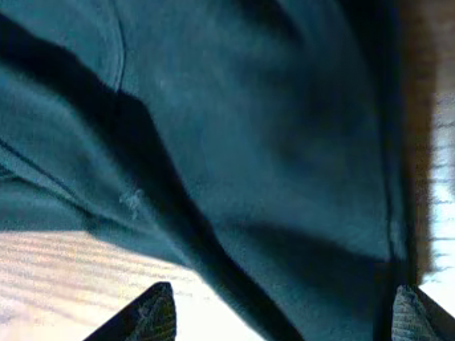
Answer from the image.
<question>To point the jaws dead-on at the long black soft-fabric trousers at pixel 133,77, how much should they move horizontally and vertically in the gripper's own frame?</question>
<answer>To center the long black soft-fabric trousers at pixel 133,77 on the tool axis, the gripper moves 4.9 centimeters to the left and 3.8 centimeters up.</answer>
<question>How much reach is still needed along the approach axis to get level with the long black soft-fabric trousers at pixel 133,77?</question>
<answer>6.5 centimeters or so.</answer>
